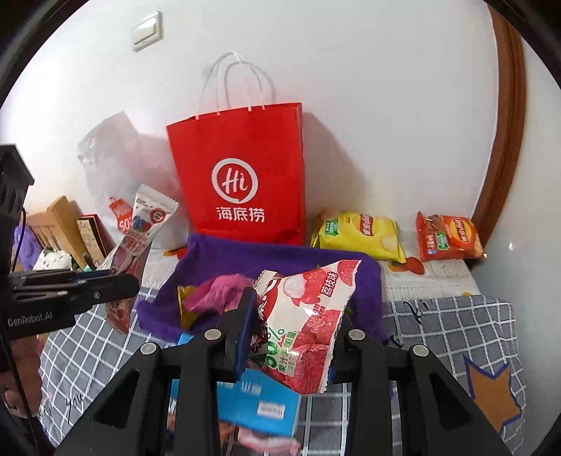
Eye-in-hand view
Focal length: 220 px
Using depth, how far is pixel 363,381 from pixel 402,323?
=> 279 mm
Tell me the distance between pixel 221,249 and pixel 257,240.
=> 75 mm
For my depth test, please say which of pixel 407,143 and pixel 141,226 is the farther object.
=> pixel 407,143
